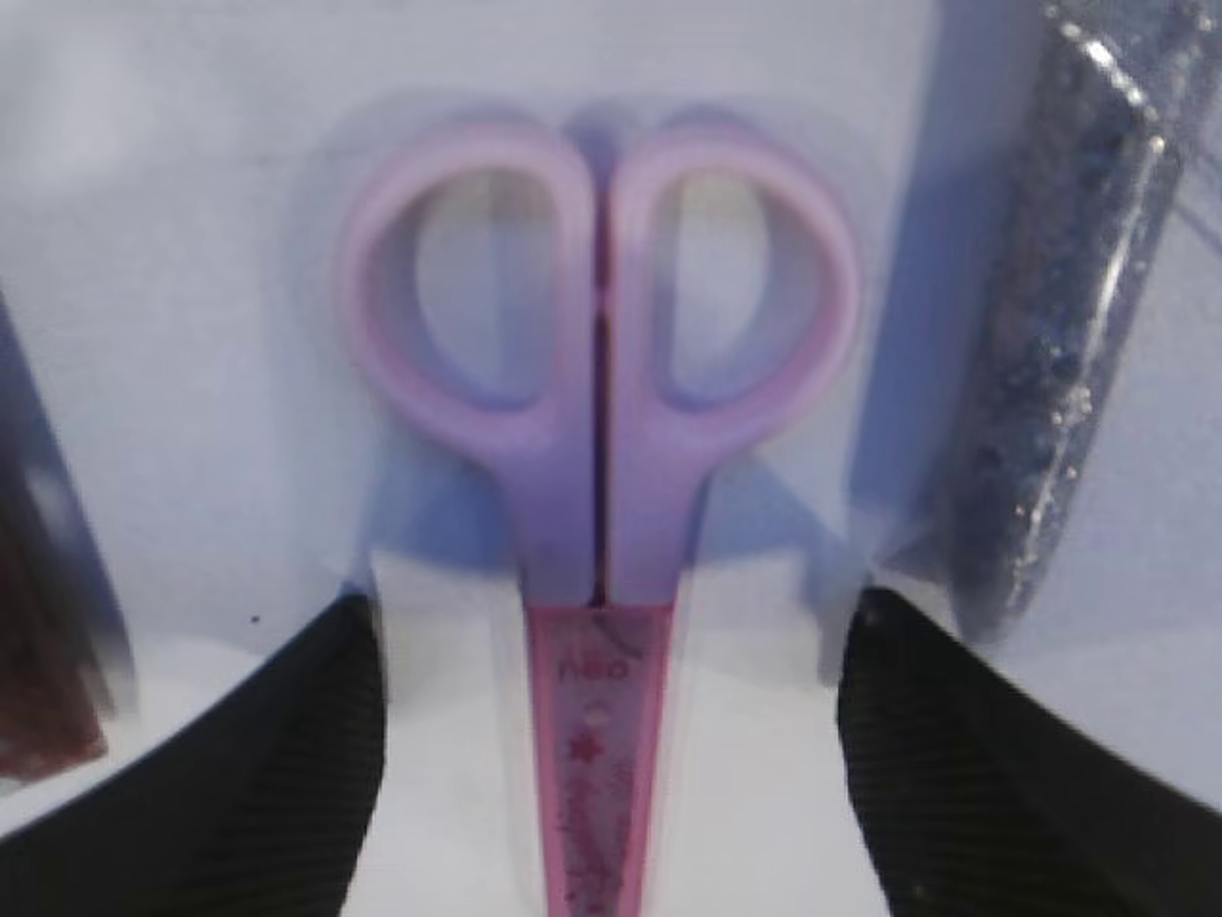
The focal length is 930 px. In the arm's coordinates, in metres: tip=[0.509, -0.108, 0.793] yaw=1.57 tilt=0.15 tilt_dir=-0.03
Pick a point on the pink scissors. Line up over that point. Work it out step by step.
Pink scissors: pixel (600, 524)
Where the gripper would land: (606, 619)
Offset right in the picture ≈ -0.001 m
Offset up in the picture ≈ 0.020 m
Picture right, in the arm's axes = (cos(yaw), sin(yaw)) = (cos(1.57), sin(1.57)) = (0.001, 1.000)
Picture up, in the arm's axes = (-sin(yaw), cos(yaw)) = (-1.000, 0.001)
Move = offset right × picture right + offset up × picture up = -0.001 × (0.001, 1.000) + 0.020 × (-1.000, 0.001) = (-0.020, -0.001) m
Goal = tip + move = (0.509, -0.108) + (-0.020, -0.001) = (0.489, -0.109) m
Distance to move = √((-0.020)² + (-0.001)²) = 0.02002 m
Lined up to begin with (within 0.02 m)? 0.02002 ≥ 0.02, so no
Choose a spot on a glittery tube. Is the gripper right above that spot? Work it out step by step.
Glittery tube: pixel (1127, 81)
Where the gripper would land: (606, 619)
Offset right in the picture ≈ 0.043 m
Offset up in the picture ≈ 0.069 m
Picture right, in the arm's axes = (cos(yaw), sin(yaw)) = (cos(1.57), sin(1.57)) = (0.001, 1.000)
Picture up, in the arm's axes = (-sin(yaw), cos(yaw)) = (-1.000, 0.001)
Move = offset right × picture right + offset up × picture up = 0.043 × (0.001, 1.000) + 0.069 × (-1.000, 0.001) = (-0.069, 0.043) m
Goal = tip + move = (0.509, -0.108) + (-0.069, 0.043) = (0.440, -0.065) m
Distance to move = √((-0.069)² + 0.043²) = 0.081 m
Lined up (within 0.02 m)? 0.081 ≥ 0.02, so no
